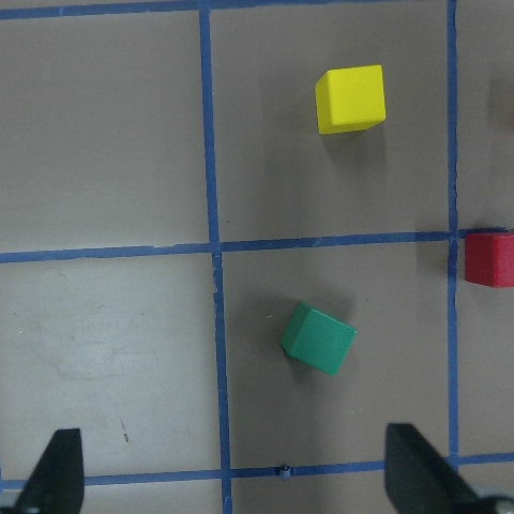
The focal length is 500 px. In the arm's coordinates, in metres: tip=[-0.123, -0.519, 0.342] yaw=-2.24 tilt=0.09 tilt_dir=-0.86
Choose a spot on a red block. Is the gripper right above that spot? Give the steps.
Red block: pixel (496, 257)
Going straight down, the gripper lands at: (201, 305)
Error right in the picture ~ 0.270 m
Error up in the picture ~ 0.045 m
Picture right, in the arm's axes = (cos(yaw), sin(yaw)) = (cos(-2.24), sin(-2.24)) = (-0.620, -0.784)
Picture up, in the arm's axes = (-sin(yaw), cos(yaw)) = (0.784, -0.620)
Move = error right * picture right + error up * picture up = 0.270 * (-0.620, -0.784) + 0.045 * (0.784, -0.620) = (-0.132, -0.240) m
Goal = tip + move = (-0.123, -0.519) + (-0.132, -0.240) = (-0.255, -0.759) m
Length of the move = sqrt((-0.132)**2 + (-0.240)**2) = 0.274 m
Lined up (within 0.02 m)? 0.274 >= 0.02, so no
